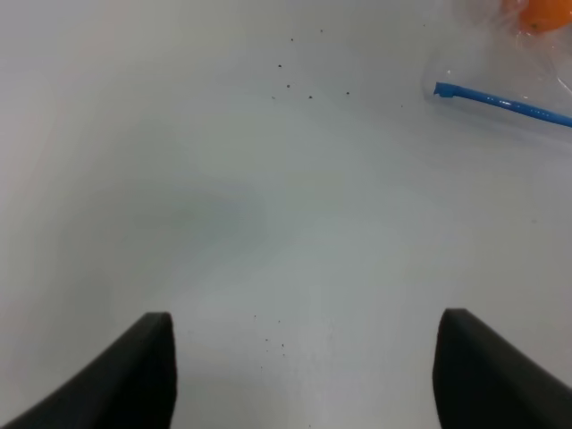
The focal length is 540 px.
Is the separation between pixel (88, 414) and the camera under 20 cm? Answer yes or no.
Yes
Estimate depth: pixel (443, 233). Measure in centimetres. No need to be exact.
That's 41 cm.
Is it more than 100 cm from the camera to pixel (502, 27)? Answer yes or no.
No
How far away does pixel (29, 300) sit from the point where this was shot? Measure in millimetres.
371 mm, roughly.
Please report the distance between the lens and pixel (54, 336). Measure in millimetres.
Roughly 359 mm.
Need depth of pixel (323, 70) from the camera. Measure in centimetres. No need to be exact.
Estimated at 49 cm.
